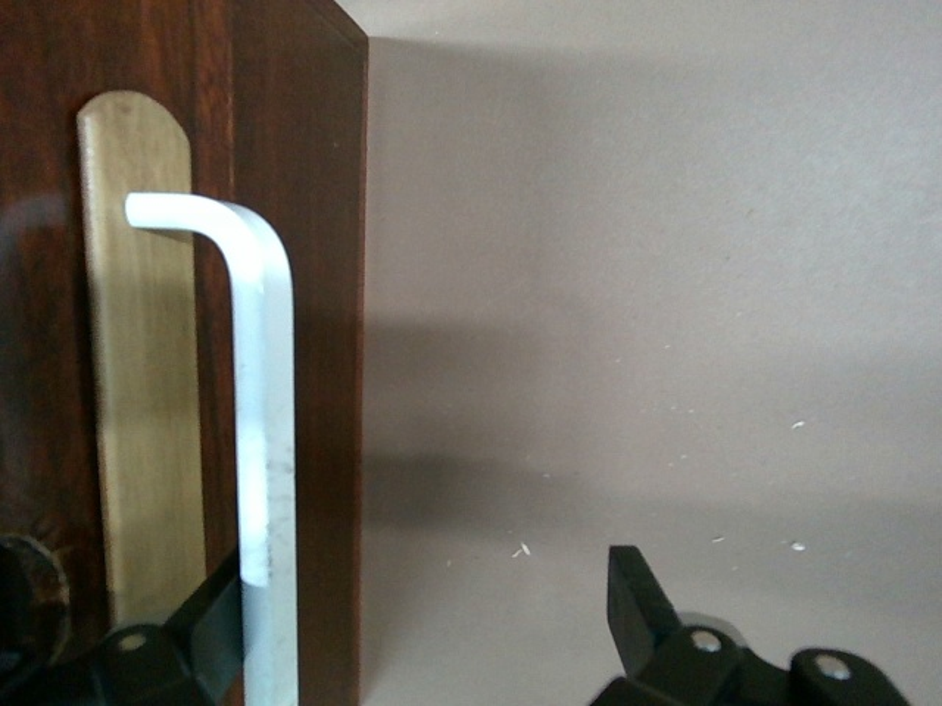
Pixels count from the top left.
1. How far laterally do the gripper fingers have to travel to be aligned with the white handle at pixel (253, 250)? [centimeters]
It comes to 3.7 centimetres to the left.
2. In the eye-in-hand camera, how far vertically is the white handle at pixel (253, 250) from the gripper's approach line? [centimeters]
The white handle at pixel (253, 250) is 8.9 centimetres up.
